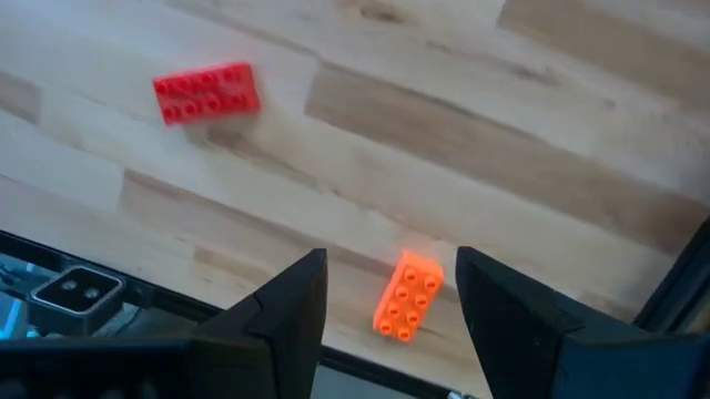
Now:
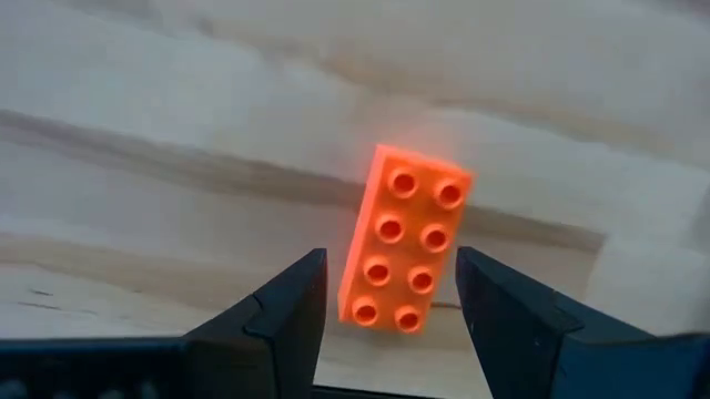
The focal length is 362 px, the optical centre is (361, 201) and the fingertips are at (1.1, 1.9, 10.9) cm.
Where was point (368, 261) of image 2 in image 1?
[390, 306]
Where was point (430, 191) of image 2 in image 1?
[422, 282]
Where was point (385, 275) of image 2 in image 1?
[396, 313]
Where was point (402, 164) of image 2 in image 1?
[412, 268]
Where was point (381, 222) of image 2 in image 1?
[398, 290]
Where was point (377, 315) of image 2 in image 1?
[390, 330]
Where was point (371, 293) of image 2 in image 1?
[389, 319]
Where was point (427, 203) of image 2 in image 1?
[420, 287]
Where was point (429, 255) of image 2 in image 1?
[418, 308]
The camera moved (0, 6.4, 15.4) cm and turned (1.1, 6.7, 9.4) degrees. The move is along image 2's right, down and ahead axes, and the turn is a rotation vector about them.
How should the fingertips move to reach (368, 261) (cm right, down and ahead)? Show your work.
Same point in image 1: (390, 306)
Lens distortion: small
Corrected for the turn = (390, 306) rotated by (-1.1, -6.7, -9.4) degrees = (365, 310)
Shift in y = 310 - 261 = 49 px
Pixels from centre = 310 - 201 = 109 px
Depth = (focal length × move down - pixels from centre × move ahead) / shift = (362 × 6.4 - 109 × 15.4) / 49 = (2316.8 - 1678.6) / 49 = 638.2 / 49 = 13.0 cm
Right of the camera = (x - centre x) × depth / focal length = (368 - 361) × 13.0 / 362 = 0.3 cm
Down from the camera = (y - centre y) × depth / focal length = (261 - 201) × 13.0 / 362 = 2.2 cm
From the fingertips = (right, down, depth) - fingertips = (0.3, 2.2, 13.0) - (1.1, 1.9, 10.9) = (-0.8, 0.3, 2.1) cm
Is that point where the fingertips would close? no
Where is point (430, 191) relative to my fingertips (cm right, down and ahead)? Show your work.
Same point in image 1: (422, 282)
Lens distortion: small
Corrected for the turn = (422, 282) rotated by (-1.1, -6.7, -9.4) degrees = (392, 281)
Shift in y = 281 - 191 = 90 px
Pixels from centre = 281 - 201 = 80 px
Depth = (focal length × move down - pixels from centre × move ahead) / shift = (362 × 6.4 - 80 × 15.4) / 90 = (2316.8 - 1232) / 90 = 1084.8 / 90 = 12.1 cm
Right of the camera = (x - centre x) × depth / focal length = (430 - 361) × 12.1 / 362 = 2.3 cm
Down from the camera = (y - centre y) × depth / focal length = (191 - 201) × 12.1 / 362 = -0.3 cm
From the fingertips = (right, down, depth) - fingertips = (2.3, -0.3, 12.1) - (1.1, 1.9, 10.9) = (1.2, -2.2, 1.2) cm
Is that point where the fingertips would close? no
